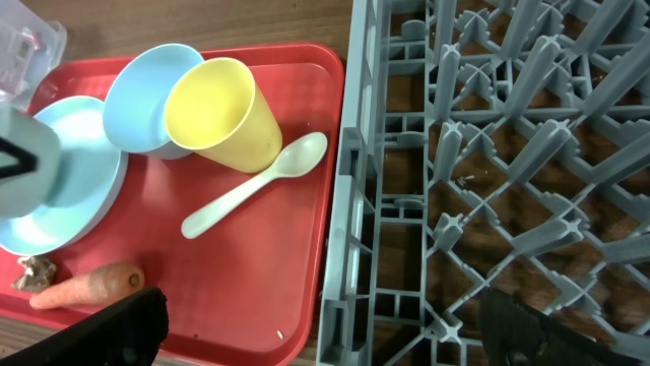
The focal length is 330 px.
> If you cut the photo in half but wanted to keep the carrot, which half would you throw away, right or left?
right
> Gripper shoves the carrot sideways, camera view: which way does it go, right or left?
left
